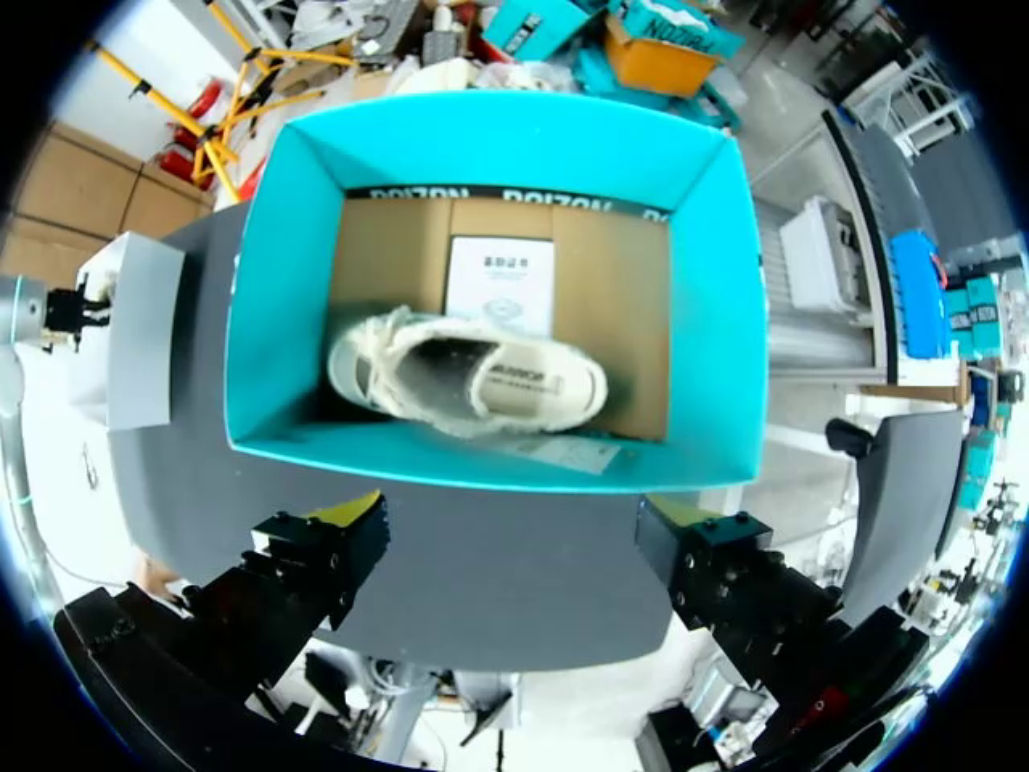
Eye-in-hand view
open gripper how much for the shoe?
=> 8.6 cm
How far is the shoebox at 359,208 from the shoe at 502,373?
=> 26.2 cm
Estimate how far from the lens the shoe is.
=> 31.2 cm
